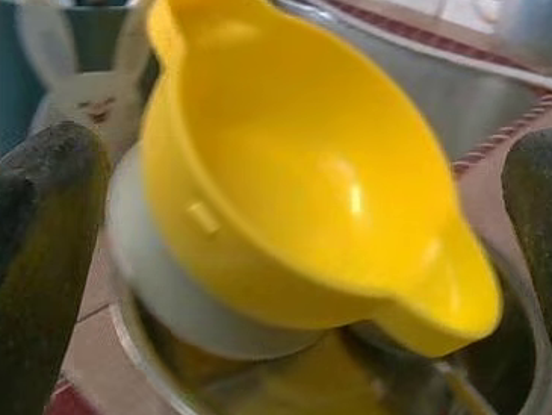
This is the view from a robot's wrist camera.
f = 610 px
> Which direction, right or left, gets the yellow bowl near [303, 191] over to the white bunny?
left
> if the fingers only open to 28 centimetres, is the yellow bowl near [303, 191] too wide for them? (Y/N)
N
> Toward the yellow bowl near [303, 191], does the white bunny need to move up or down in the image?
down
